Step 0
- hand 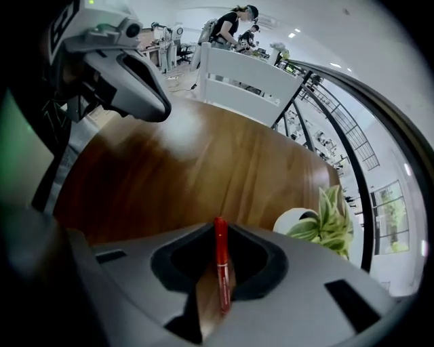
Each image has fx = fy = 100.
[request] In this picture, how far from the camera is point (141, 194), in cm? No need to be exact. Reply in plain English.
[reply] Estimated at 10 centimeters.
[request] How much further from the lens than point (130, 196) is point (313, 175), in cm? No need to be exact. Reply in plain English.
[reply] Estimated 7 centimeters.
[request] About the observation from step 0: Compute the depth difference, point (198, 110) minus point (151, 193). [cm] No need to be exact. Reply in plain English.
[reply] Roughly 8 centimeters.
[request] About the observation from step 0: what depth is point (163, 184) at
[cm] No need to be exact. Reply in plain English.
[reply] Close to 12 centimeters.
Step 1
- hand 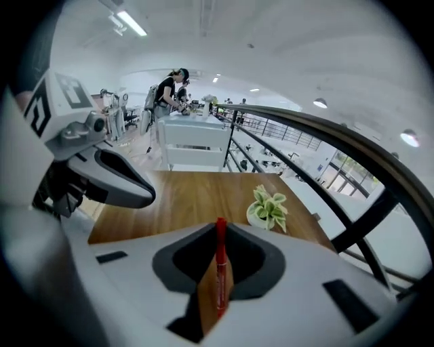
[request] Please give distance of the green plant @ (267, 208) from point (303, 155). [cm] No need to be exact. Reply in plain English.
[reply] Close to 570 centimeters.
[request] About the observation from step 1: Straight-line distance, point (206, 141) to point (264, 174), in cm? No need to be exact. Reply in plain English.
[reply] I get 33 centimeters.
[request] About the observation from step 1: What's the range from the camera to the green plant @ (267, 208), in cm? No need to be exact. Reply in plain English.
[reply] The depth is 18 centimeters.
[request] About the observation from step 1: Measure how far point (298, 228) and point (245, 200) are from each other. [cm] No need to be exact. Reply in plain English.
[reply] approx 17 centimeters
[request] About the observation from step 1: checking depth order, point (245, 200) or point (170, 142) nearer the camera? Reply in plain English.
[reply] Pretty sure it's point (245, 200).
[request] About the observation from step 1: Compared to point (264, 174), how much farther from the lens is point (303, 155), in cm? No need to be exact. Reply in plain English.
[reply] Point (303, 155) sits 379 centimeters further back.
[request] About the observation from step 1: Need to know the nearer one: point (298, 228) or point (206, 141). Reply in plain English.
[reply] Point (298, 228).
